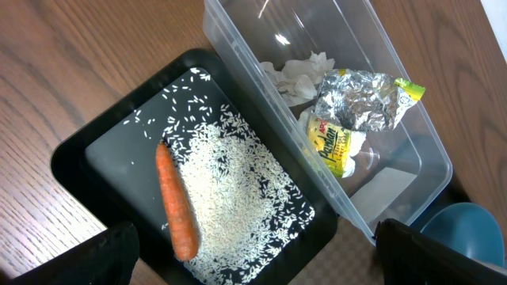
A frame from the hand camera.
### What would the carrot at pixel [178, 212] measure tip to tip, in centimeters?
around 12.7cm

